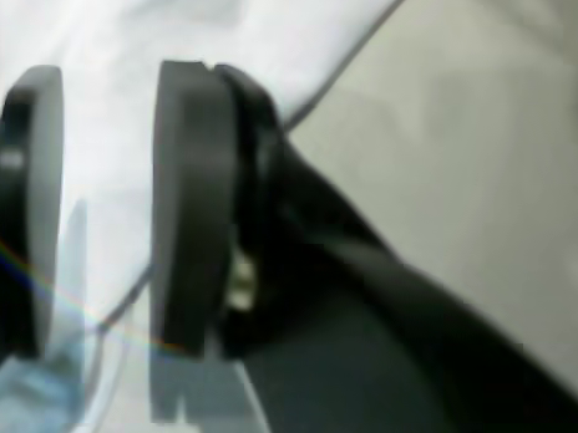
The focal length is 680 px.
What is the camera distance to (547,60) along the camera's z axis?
21.6 cm

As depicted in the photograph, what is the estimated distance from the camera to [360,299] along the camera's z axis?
0.073 m

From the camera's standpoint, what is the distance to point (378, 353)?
7.0cm

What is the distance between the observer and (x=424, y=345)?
6.7 centimetres

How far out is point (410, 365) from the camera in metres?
0.066

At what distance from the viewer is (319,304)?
0.080 m

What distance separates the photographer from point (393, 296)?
0.073m

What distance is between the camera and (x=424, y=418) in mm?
64
